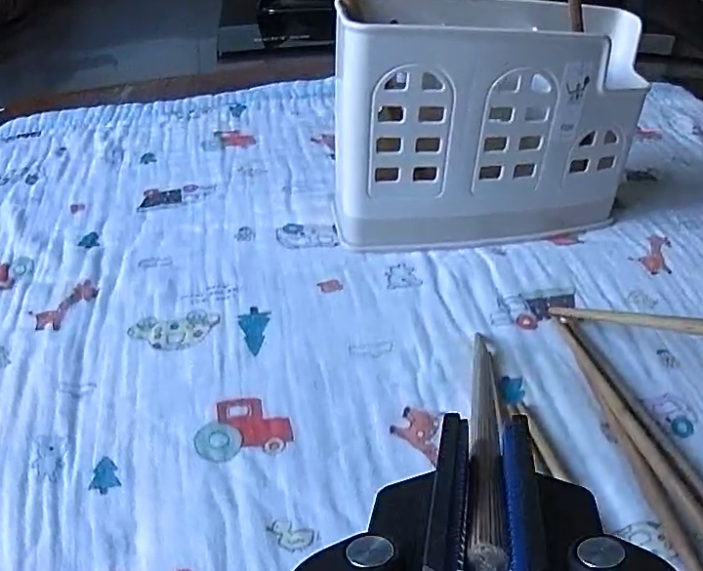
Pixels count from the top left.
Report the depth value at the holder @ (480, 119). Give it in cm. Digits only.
32.0
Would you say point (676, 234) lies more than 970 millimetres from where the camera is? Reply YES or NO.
NO
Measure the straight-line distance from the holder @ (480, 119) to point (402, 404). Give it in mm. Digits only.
160
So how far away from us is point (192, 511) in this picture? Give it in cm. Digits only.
23.8
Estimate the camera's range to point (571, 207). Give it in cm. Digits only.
37.6
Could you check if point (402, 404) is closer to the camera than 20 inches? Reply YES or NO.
YES
